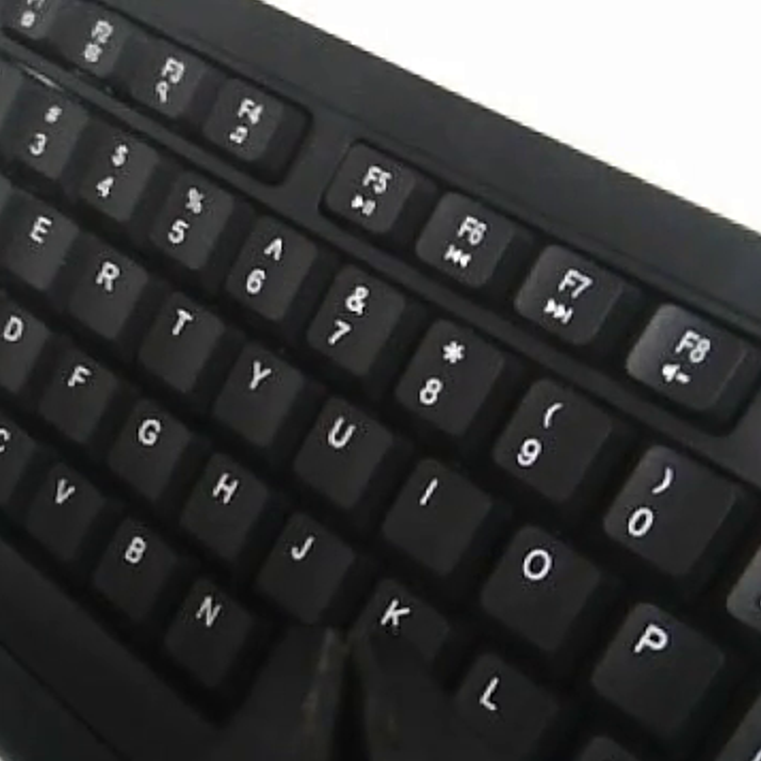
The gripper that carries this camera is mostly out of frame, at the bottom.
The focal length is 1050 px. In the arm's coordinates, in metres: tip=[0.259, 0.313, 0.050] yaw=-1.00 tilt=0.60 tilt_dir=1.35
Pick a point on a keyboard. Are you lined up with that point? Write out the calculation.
Keyboard: pixel (156, 335)
Where the gripper would land if lowered vertically: (458, 704)
Offset right in the image ≈ -0.058 m
Offset up in the image ≈ 0.059 m
Image right, in the arm's axes = (cos(yaw), sin(yaw)) = (cos(-1.00), sin(-1.00)) = (0.540, -0.841)
Image up, in the arm's axes = (-sin(yaw), cos(yaw)) = (0.841, 0.540)
Move = offset right × image right + offset up × image up = -0.058 × (0.540, -0.841) + 0.059 × (0.841, 0.540) = (0.018, 0.081) m
New position = tip + move = (0.259, 0.313) + (0.018, 0.081) = (0.277, 0.394) m
Distance to move = √(0.018² + 0.081²) = 0.083 m
Lined up (within 0.02 m)? 0.083 ≥ 0.02, so no
